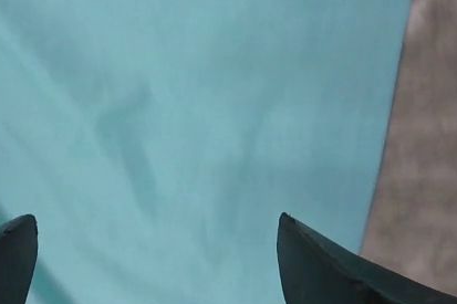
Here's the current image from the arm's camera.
what's the forward distance to the cloth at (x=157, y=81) from the fingertips along the gripper's pointing direction
[cm]
Answer:
13.2
